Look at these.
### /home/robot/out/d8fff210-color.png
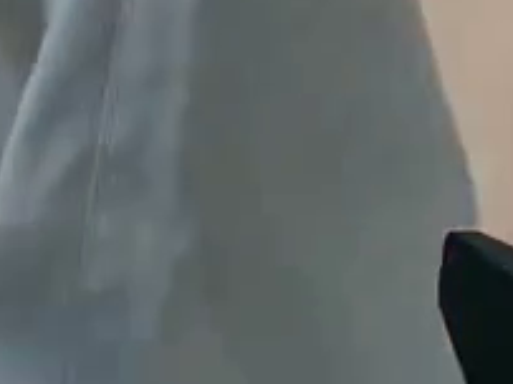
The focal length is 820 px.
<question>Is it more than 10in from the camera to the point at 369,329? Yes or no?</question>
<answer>no</answer>
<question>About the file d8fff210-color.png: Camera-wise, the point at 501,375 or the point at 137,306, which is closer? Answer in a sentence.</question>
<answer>Pretty sure it's the point at 501,375.</answer>
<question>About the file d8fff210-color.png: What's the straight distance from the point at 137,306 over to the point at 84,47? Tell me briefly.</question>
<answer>~1.5in</answer>
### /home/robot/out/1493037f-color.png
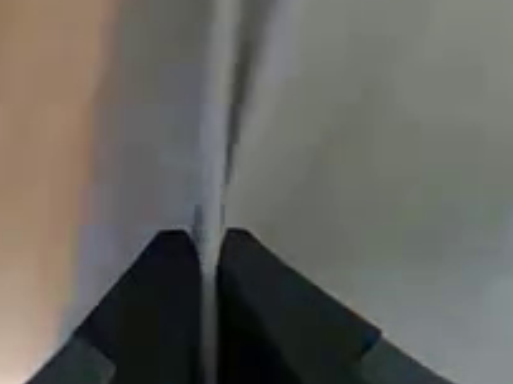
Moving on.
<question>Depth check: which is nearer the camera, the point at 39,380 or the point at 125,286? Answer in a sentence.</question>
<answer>It's the point at 39,380.</answer>
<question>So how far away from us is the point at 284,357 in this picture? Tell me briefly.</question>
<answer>2.9in or so.</answer>
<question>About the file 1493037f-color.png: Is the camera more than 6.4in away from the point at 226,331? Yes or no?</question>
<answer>no</answer>
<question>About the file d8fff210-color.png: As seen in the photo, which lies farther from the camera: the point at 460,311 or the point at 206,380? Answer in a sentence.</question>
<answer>It's the point at 206,380.</answer>
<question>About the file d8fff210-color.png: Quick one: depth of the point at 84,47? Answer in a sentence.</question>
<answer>That's 4.6in.</answer>
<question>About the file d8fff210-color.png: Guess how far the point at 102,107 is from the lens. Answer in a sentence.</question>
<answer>The point at 102,107 sits about 4.6in away.</answer>
